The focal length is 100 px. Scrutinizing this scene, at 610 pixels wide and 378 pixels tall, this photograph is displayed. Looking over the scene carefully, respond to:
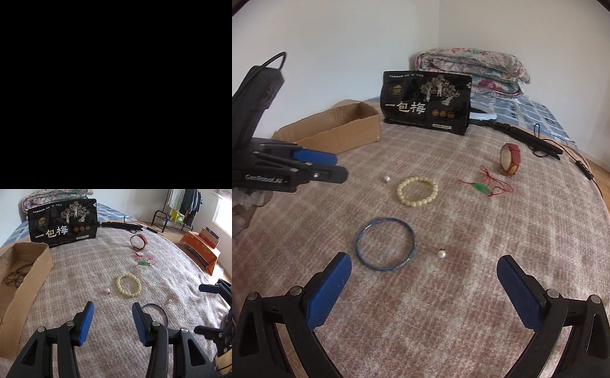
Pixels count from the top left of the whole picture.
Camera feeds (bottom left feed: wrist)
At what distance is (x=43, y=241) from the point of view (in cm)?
23.9

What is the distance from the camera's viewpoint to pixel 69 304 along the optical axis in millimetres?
174

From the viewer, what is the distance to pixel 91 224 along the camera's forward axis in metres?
0.299

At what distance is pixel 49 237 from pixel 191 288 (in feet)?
1.584

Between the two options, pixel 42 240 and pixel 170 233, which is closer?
pixel 42 240

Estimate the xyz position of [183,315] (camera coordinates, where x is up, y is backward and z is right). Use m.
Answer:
(-0.080, -0.195, 0.163)

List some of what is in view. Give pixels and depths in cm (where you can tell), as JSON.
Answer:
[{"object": "cream bead bracelet", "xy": [128, 284]}, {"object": "cardboard box", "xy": [34, 267], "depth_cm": 14.0}, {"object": "black snack bag", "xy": [63, 224], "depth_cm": 25.2}, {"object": "brown bead necklace", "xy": [17, 275]}, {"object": "red watch", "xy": [139, 242], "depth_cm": 38.0}]

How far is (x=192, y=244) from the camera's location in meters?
1.202

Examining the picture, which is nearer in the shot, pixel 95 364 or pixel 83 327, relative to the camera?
pixel 83 327

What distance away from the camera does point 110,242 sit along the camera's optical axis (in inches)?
13.24

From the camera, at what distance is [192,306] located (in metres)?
0.216

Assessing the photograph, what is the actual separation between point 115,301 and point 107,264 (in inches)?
4.33

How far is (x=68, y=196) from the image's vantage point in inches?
25.00

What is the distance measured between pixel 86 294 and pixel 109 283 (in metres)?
0.057

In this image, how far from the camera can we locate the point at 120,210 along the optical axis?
146.2 centimetres

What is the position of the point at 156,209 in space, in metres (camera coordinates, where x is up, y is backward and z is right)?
(1.620, -1.668, 0.914)

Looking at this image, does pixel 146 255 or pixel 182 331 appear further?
pixel 146 255

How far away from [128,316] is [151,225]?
212.6cm
